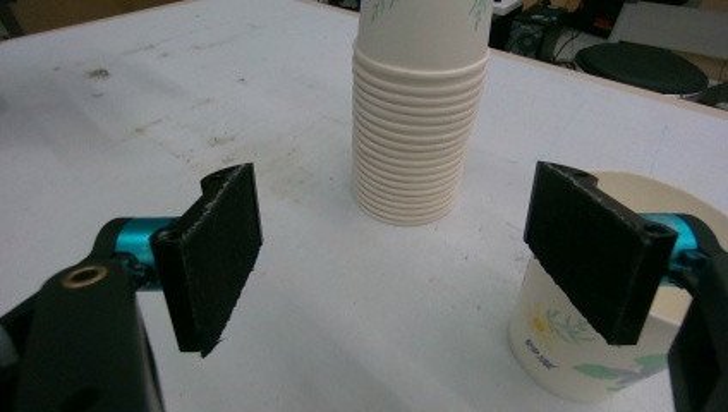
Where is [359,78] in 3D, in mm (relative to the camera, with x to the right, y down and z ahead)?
(-2, -67, 197)

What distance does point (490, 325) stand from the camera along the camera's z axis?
18.9 cm

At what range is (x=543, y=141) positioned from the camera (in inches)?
12.40

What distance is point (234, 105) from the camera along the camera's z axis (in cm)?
35.0

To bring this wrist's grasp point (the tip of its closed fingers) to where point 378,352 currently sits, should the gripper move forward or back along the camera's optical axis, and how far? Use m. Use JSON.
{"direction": "forward", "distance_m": 0.065}

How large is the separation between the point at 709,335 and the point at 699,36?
196.3 cm

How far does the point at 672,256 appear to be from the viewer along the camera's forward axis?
0.075m

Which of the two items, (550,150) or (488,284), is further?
(550,150)

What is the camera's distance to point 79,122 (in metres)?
0.324

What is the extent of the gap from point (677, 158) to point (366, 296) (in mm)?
285

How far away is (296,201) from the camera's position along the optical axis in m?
0.254

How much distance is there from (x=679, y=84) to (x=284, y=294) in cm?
110.5

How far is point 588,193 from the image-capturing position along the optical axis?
3.37 inches

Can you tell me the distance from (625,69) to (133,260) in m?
1.181

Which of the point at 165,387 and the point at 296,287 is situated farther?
the point at 296,287

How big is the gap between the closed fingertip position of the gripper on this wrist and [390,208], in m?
0.119

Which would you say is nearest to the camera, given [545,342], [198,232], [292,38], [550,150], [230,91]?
[198,232]

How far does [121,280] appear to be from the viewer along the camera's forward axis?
6.4 cm

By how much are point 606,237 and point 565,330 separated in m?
0.073

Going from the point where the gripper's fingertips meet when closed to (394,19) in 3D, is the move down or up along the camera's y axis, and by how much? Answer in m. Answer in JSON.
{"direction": "up", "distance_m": 0.088}

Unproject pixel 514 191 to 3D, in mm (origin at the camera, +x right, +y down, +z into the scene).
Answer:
(107, -10, 266)

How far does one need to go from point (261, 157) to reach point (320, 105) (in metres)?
0.092

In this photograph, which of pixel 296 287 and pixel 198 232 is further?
pixel 296 287

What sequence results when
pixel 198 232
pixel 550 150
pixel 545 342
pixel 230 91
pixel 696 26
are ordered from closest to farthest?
1. pixel 198 232
2. pixel 545 342
3. pixel 550 150
4. pixel 230 91
5. pixel 696 26

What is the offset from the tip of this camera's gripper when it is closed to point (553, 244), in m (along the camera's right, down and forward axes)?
(0.041, 0.004, -0.015)

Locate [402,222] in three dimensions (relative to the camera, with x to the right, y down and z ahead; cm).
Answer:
(2.5, 1.1, 23.6)

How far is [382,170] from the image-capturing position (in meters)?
0.217
